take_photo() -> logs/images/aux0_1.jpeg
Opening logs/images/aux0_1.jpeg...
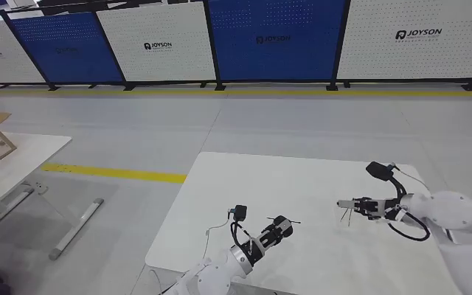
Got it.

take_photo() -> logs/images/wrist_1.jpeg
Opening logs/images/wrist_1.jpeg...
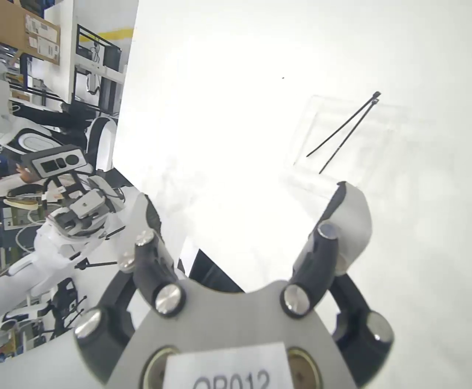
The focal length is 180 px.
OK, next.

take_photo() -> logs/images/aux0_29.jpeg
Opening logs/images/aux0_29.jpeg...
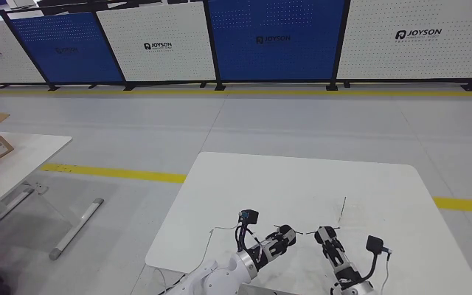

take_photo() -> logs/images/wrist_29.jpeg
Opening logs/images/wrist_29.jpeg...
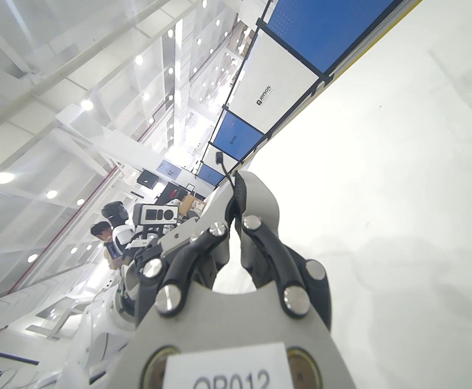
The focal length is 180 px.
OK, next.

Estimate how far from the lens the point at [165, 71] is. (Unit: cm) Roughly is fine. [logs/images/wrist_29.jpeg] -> I'd estimate 679 cm.
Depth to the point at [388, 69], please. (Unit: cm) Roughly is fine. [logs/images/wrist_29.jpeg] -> I'd say 26 cm.
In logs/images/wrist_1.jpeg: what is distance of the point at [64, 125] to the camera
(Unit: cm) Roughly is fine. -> The depth is 187 cm.
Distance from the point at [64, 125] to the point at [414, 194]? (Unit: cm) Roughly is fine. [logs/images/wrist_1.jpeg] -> My estimate is 286 cm.
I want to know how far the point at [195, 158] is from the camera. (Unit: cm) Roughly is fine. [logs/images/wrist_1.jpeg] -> It's 37 cm away.
